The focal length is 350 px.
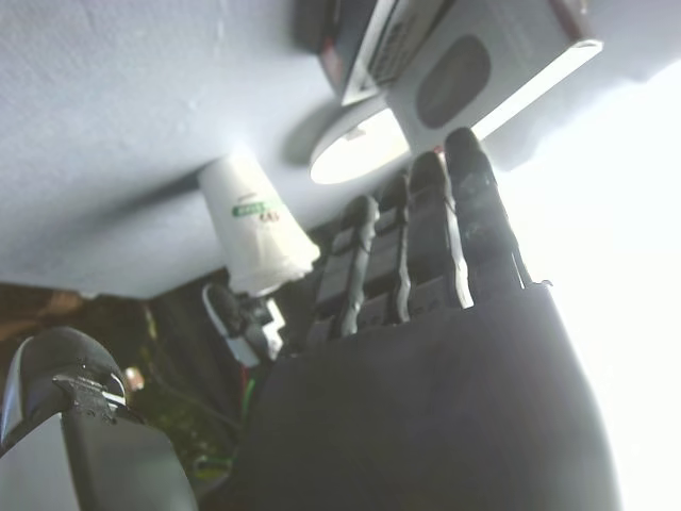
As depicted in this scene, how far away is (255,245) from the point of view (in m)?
0.336
